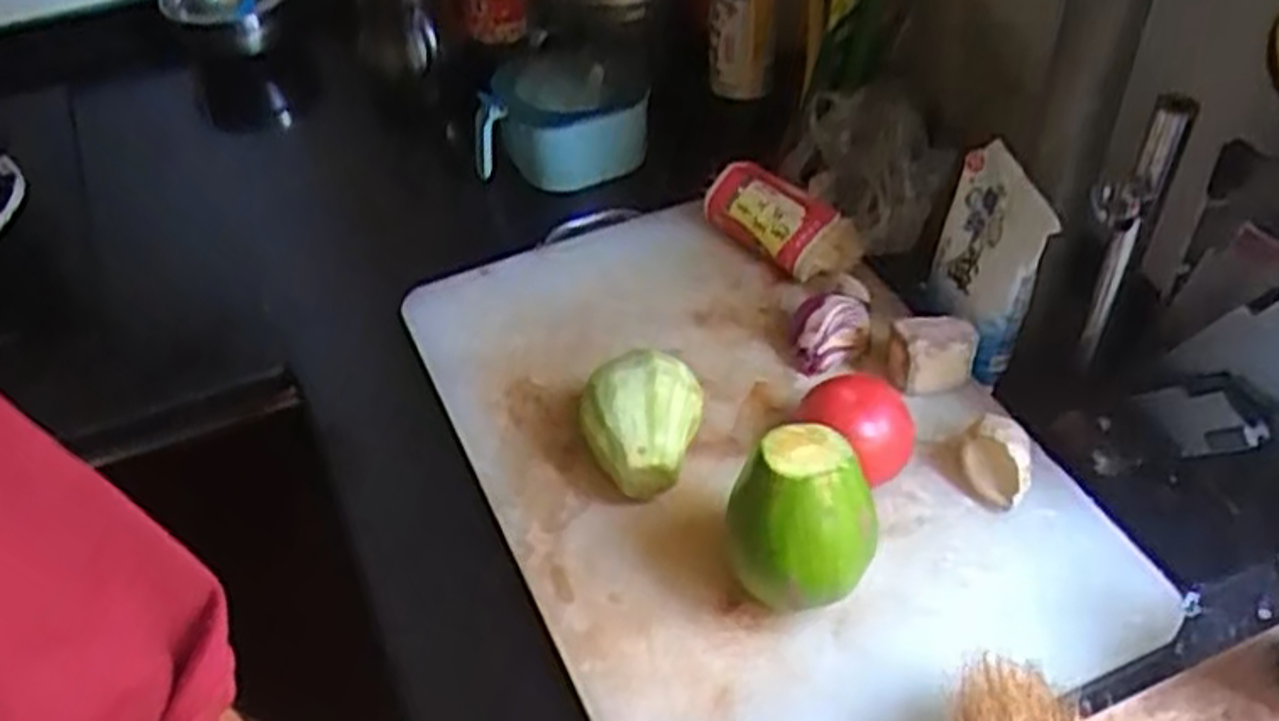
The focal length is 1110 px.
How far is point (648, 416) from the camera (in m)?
0.680
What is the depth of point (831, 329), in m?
0.777
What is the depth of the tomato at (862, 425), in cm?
72.1
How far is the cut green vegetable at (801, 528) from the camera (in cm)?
62.6
